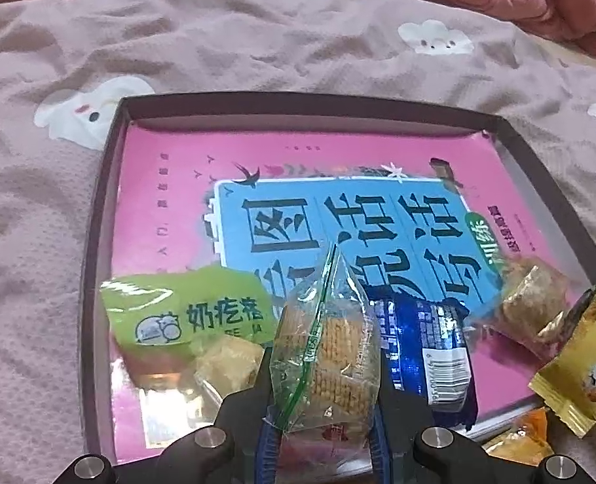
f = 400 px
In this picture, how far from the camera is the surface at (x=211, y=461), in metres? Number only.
0.072
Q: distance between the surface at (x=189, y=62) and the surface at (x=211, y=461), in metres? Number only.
0.306
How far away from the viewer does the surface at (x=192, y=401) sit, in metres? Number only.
0.159
